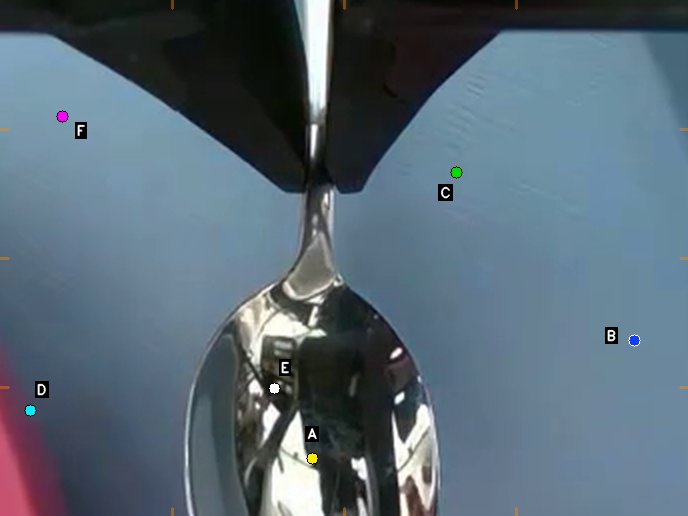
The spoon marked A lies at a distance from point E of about 0.5 inches.
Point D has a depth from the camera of 5.3 inches.
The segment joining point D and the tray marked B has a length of 4.7 inches.
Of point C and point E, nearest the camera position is point E.
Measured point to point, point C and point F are 3.6 inches apart.
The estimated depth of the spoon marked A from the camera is 3.7 inches.
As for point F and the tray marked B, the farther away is point F.
